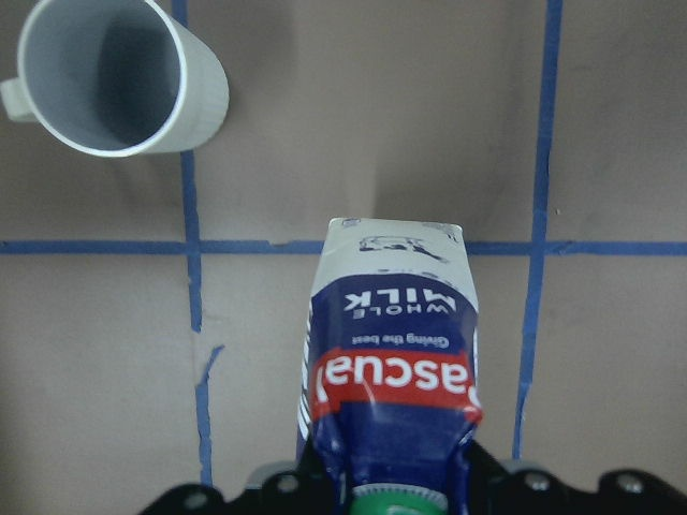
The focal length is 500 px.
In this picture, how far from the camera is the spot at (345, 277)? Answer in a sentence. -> The image puts the spot at (345, 277) at a depth of 178 millimeters.
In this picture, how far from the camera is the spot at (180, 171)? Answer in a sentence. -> In this image, the depth of the spot at (180, 171) is roughly 345 millimeters.
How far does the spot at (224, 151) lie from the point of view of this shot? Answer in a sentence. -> The distance between the lens and the spot at (224, 151) is 341 millimeters.
